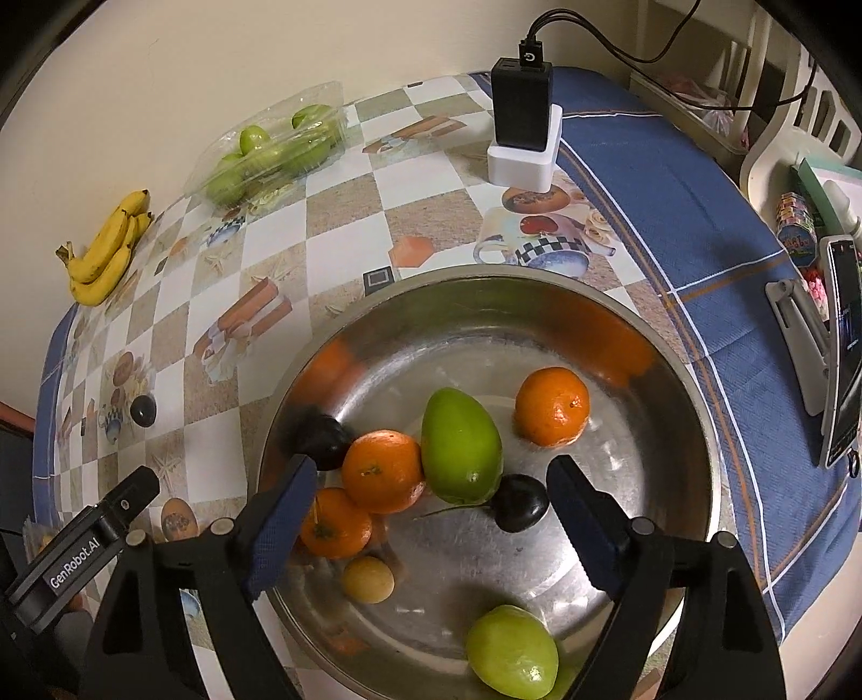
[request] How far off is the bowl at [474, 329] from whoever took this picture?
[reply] 177 mm or so.
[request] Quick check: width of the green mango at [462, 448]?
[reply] The green mango at [462, 448]: about 35 mm.
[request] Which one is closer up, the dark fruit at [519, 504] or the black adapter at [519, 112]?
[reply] It's the dark fruit.
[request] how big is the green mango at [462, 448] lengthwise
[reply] It's about 50 mm long.
